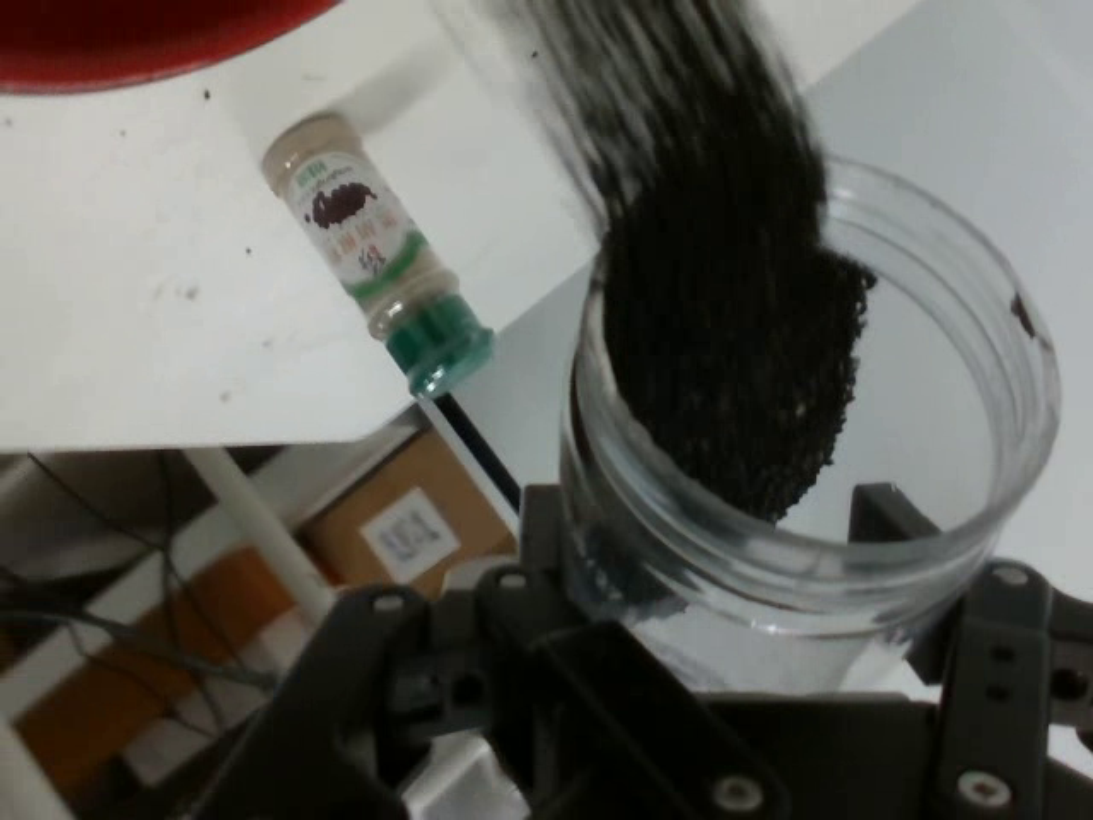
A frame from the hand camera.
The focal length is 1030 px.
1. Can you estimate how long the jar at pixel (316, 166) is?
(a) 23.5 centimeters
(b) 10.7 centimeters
b
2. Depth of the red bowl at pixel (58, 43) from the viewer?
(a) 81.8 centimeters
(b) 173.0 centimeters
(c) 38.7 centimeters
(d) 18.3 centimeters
d
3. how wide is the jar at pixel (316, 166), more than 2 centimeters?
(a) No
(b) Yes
b
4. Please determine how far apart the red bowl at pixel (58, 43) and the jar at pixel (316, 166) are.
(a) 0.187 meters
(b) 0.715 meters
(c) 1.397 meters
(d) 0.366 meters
a
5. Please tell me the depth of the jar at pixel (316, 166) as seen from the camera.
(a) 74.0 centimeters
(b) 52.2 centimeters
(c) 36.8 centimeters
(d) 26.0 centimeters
c
